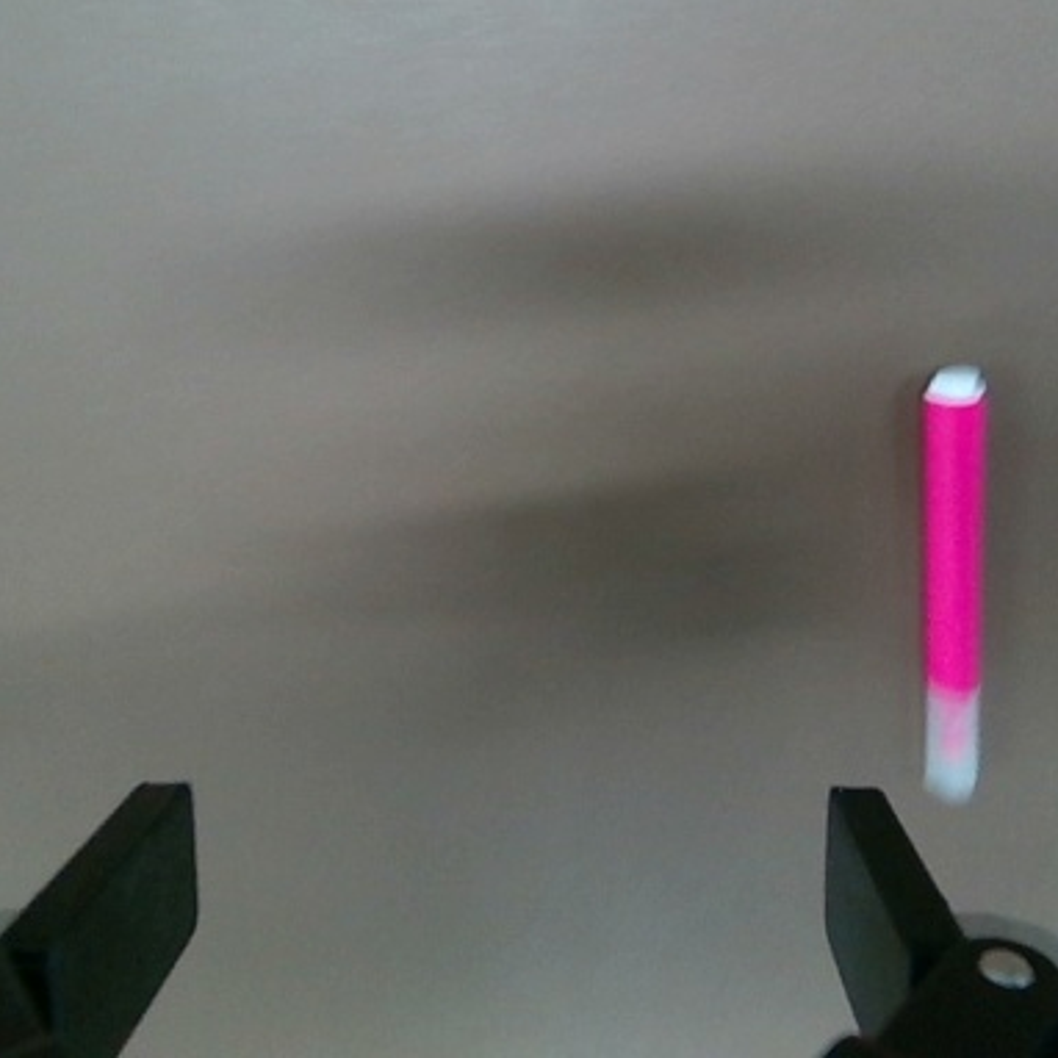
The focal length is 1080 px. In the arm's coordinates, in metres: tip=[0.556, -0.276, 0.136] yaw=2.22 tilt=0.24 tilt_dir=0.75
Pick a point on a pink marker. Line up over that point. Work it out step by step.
Pink marker: pixel (956, 386)
Going straight down, the gripper lands at: (530, 457)
Error right in the image: about 0.118 m
Error up in the image: about 0.018 m
Image right, in the arm's axes = (cos(yaw), sin(yaw)) = (cos(2.22), sin(2.22)) = (-0.605, 0.797)
Image up, in the arm's axes = (-sin(yaw), cos(yaw)) = (-0.797, -0.605)
Move = error right * image right + error up * image up = 0.118 * (-0.605, 0.797) + 0.018 * (-0.797, -0.605) = (-0.086, 0.083) m
Target = tip + move = (0.556, -0.276) + (-0.086, 0.083) = (0.470, -0.193) m
Distance to move = sqrt((-0.086)^2 + 0.083^2) = 0.120 m
Already lined up (within 0.02 m)? 0.120 >= 0.02, so no
